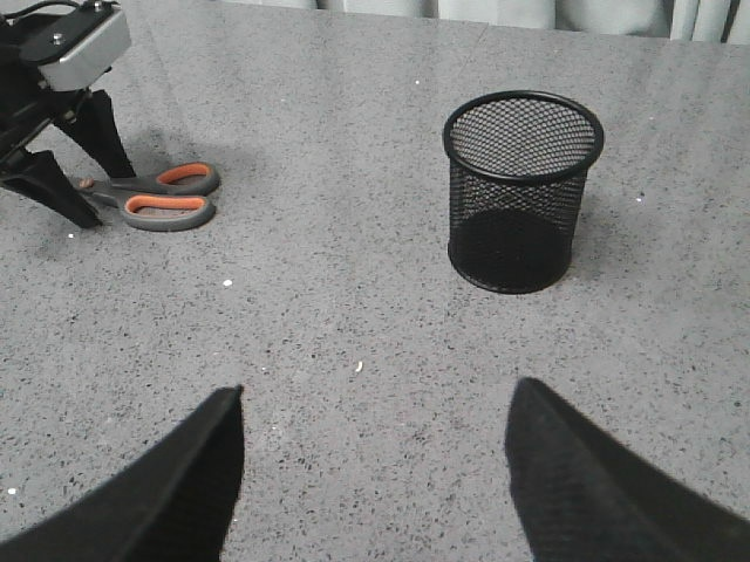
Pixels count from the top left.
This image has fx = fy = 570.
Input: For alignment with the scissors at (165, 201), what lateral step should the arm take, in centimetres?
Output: left by 16.0
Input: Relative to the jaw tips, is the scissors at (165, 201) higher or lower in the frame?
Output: higher
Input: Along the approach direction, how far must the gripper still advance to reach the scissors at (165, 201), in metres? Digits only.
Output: 0.337
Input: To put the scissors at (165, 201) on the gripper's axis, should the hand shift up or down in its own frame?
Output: down
